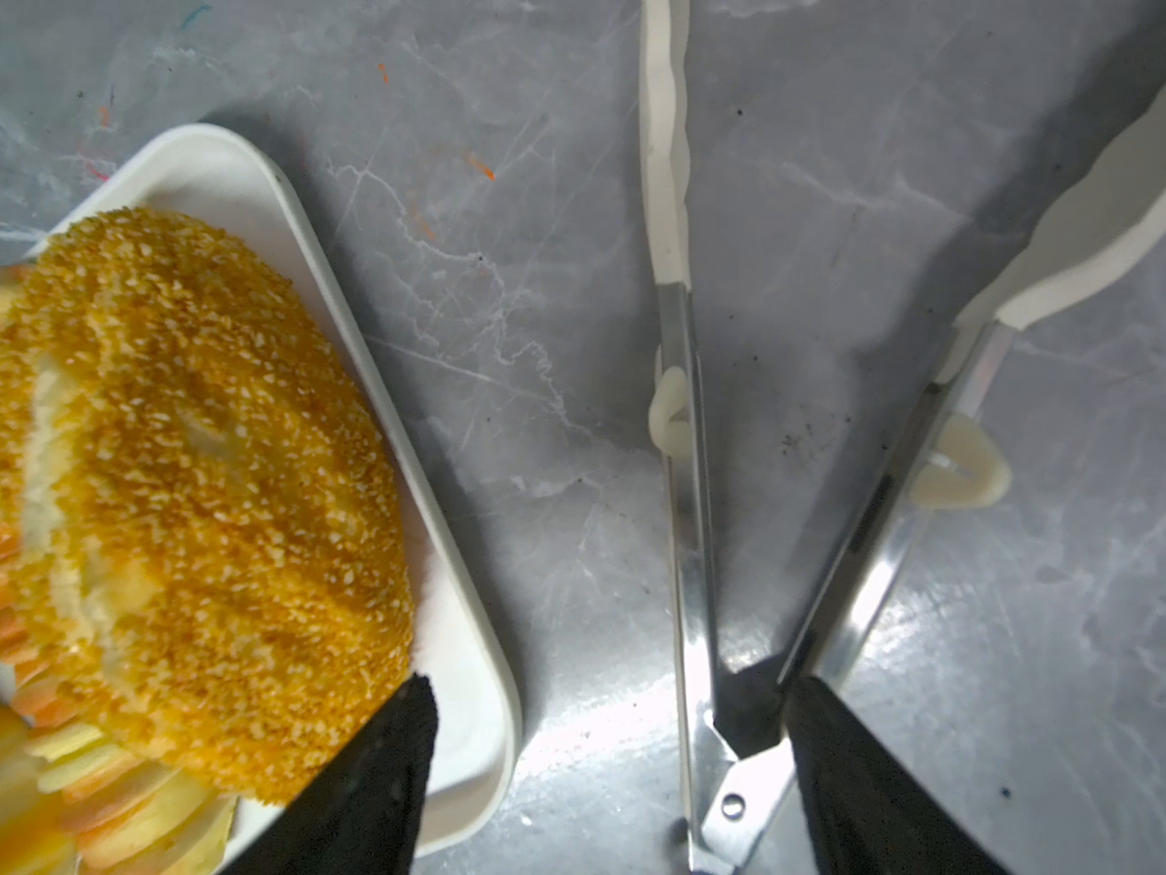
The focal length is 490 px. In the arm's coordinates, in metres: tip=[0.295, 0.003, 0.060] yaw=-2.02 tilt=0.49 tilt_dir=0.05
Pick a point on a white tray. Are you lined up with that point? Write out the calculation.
White tray: at (199, 171)
Where the gripper would land: (645, 599)
Error right in the image ≈ -0.144 m
Error up in the image ≈ 0.123 m
Image right, in the arm's axes = (cos(yaw), sin(yaw)) = (cos(-2.02), sin(-2.02)) = (-0.434, -0.901)
Image up, in the arm's axes = (-sin(yaw), cos(yaw)) = (0.901, -0.434)
Move = error right · image right + error up · image up = -0.144 · (-0.434, -0.901) + 0.123 · (0.901, -0.434) = (0.173, 0.076) m
New position = tip + move = (0.295, 0.003) + (0.173, 0.076) = (0.468, 0.079) m
Length of the move = √(0.173² + 0.076²) = 0.189 m
Lined up (within 0.02 m)? 0.189 ≥ 0.02, so no
